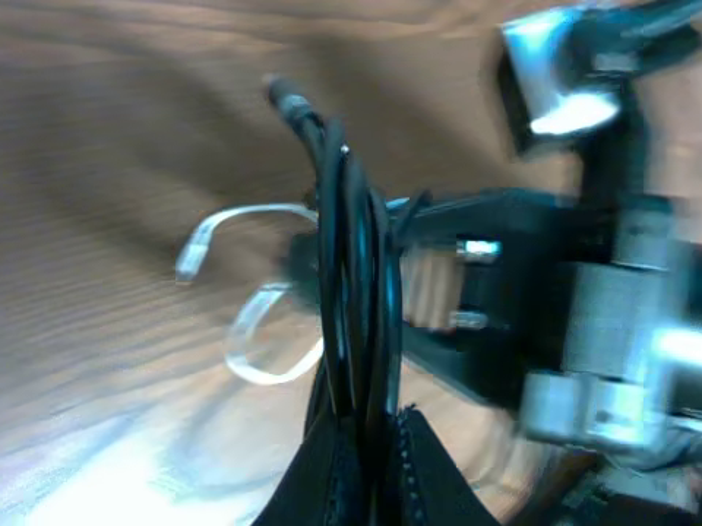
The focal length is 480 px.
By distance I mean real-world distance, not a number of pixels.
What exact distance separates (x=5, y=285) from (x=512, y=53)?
0.779ft

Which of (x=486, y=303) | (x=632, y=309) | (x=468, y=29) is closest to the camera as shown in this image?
(x=632, y=309)

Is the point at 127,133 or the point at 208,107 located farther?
the point at 208,107

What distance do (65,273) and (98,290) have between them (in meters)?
0.017

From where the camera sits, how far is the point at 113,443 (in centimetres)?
23.3

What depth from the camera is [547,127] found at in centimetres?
14.7

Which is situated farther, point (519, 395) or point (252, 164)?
point (252, 164)

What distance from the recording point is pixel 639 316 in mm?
111

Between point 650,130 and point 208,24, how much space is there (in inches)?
10.36

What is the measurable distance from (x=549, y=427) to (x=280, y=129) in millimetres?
252

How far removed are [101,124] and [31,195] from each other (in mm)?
51

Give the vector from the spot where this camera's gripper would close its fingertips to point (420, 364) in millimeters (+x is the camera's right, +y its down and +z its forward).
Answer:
(18, -4, 45)

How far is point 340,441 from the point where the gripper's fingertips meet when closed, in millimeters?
21

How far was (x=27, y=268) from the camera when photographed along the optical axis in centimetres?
22.8

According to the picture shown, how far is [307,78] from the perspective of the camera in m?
0.327

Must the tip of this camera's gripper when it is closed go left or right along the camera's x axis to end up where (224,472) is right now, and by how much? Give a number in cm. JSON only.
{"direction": "left", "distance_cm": 7.0}

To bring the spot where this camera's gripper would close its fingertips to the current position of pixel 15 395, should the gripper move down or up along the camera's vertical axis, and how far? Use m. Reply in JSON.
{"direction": "down", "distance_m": 0.026}

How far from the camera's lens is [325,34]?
342mm

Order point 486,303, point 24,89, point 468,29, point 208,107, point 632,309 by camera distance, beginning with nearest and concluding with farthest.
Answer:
point 632,309 < point 486,303 < point 24,89 < point 208,107 < point 468,29

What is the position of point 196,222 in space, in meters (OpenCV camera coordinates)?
(-0.087, -0.023, 0.272)

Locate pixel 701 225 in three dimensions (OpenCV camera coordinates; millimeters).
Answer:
(461, -49, 603)

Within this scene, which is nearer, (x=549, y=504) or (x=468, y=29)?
(x=549, y=504)

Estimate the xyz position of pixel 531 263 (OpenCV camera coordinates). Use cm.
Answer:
(5.1, 0.0, 13.2)

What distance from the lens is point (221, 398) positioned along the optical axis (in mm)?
262

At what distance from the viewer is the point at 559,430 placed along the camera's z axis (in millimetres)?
113

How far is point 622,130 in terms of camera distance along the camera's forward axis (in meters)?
0.138

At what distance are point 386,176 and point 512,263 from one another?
0.735 ft
